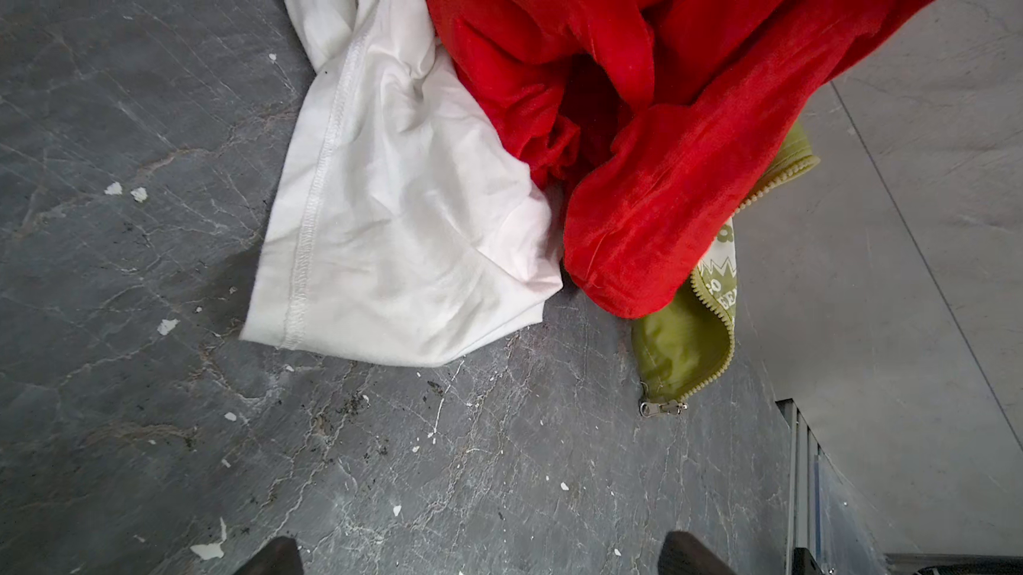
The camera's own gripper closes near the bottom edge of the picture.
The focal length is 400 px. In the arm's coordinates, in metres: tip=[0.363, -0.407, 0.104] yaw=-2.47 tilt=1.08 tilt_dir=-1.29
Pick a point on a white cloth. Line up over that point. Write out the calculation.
White cloth: at (407, 245)
Where the gripper would land: (350, 568)
Error right in the picture ≈ 0.000 m
Error up in the picture ≈ 0.137 m
Picture right, in the arm's axes = (cos(yaw), sin(yaw)) = (cos(-2.47), sin(-2.47)) = (-0.783, -0.622)
Picture up, in the arm's axes = (-sin(yaw), cos(yaw)) = (0.622, -0.783)
Move = error right * picture right + error up * picture up = 0.000 * (-0.783, -0.622) + 0.137 * (0.622, -0.783) = (0.085, -0.107) m
New position = tip + move = (0.363, -0.407) + (0.085, -0.107) = (0.448, -0.514) m
Length of the move = sqrt(0.085^2 + (-0.107)^2) = 0.137 m
Lined up before the move (within 0.02 m)? 0.137 >= 0.02, so no
